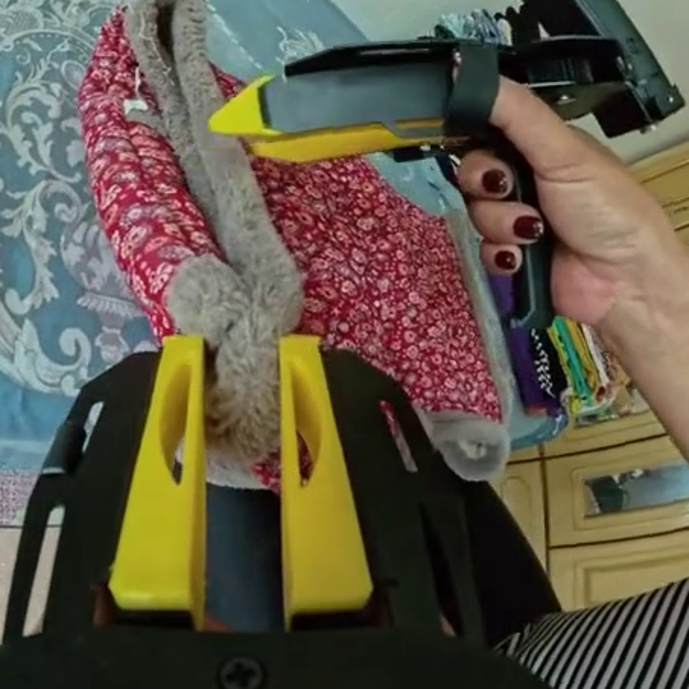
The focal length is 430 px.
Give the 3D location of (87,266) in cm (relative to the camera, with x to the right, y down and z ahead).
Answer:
(-18.2, -5.8, 26.7)

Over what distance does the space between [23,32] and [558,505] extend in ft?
7.752

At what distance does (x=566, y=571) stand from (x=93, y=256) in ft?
7.457

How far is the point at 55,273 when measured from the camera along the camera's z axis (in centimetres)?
24.5

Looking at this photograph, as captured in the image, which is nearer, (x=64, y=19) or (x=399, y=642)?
(x=399, y=642)

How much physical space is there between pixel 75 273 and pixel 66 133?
5.23 inches

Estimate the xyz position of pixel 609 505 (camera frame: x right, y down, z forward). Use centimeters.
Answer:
(127.8, 72.0, 176.7)

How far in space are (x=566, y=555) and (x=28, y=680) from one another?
2.303 meters

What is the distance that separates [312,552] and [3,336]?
248 mm

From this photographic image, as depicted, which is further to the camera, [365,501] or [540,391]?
[540,391]

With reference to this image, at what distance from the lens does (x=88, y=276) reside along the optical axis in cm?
26.6

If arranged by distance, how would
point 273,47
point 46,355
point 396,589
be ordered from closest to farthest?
point 396,589 < point 46,355 < point 273,47

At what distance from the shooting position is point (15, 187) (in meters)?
0.232

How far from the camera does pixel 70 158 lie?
0.275m

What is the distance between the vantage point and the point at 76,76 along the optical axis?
0.298 meters

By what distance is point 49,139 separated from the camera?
0.263 meters

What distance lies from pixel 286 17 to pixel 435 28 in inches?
23.29

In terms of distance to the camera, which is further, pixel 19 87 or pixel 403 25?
pixel 403 25

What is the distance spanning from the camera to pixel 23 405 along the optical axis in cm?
22.0

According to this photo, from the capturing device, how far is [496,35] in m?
0.960

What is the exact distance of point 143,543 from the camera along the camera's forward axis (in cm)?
6.3

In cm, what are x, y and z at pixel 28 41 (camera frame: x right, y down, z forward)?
(-26.9, -28.7, 25.9)

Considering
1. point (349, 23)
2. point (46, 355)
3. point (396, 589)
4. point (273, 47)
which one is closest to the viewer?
point (396, 589)
